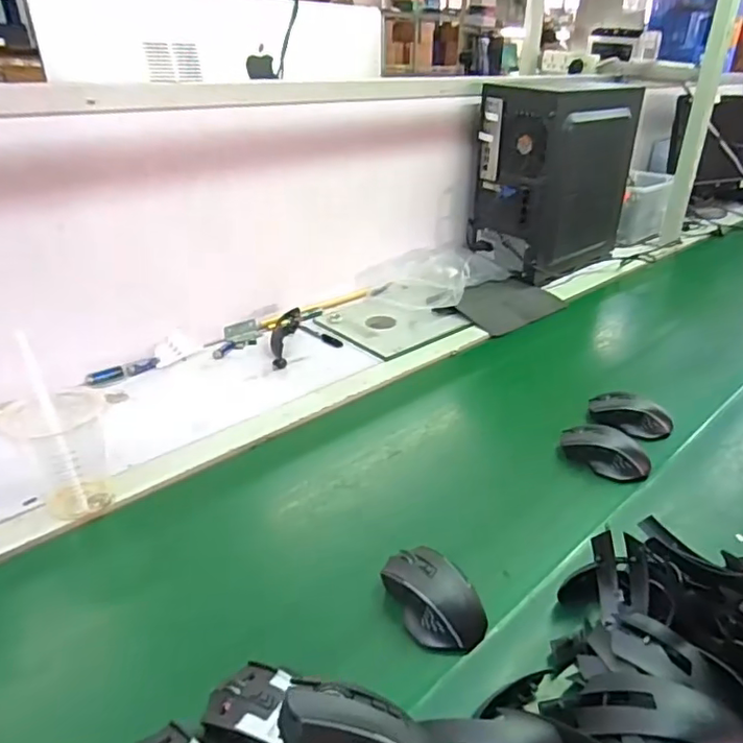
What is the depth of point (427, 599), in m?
0.547
